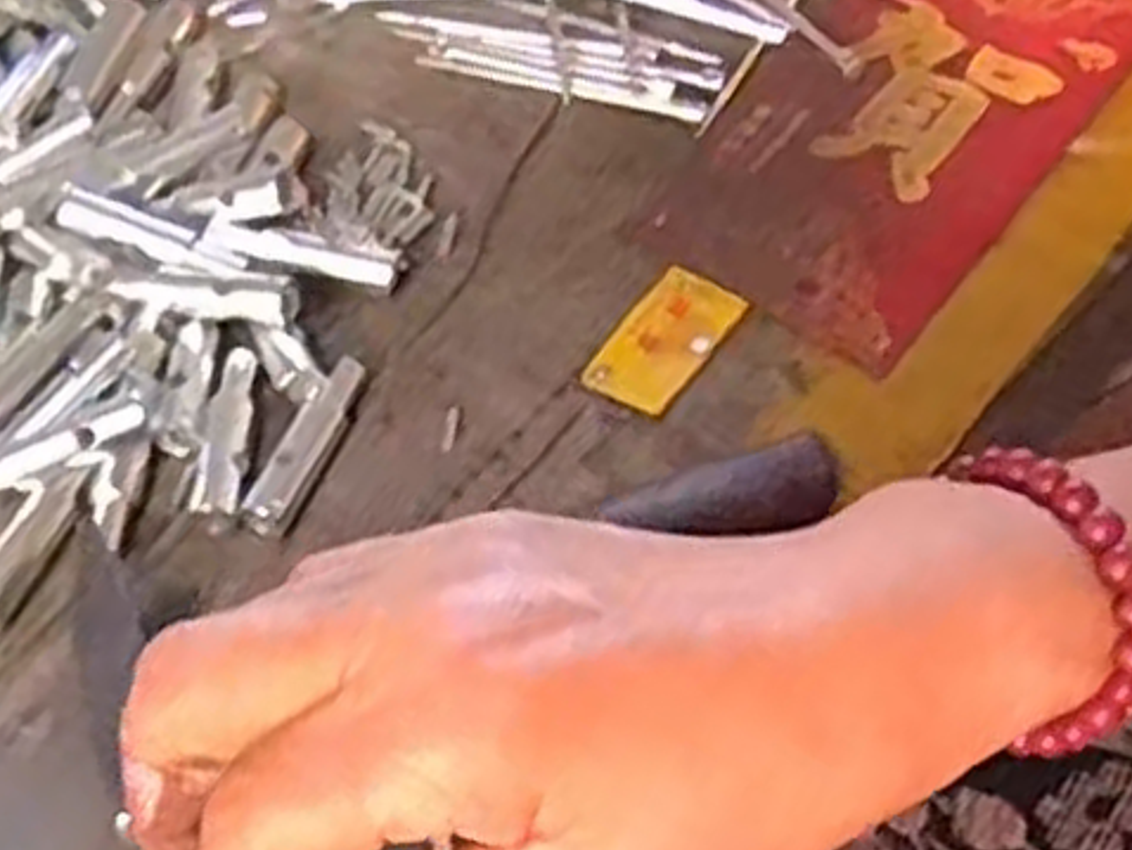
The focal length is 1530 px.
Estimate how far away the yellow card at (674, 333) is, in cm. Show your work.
Edge pixels: (713, 282), (612, 403)
Actual size ≈ 4.1 cm
Apparent size = √((713 − 612)² + (403 − 282)²) = 158 px
Depth = focal length × actual size ÷ apparent size = 1530 × 4.1 ÷ 158 = 39.7 cm
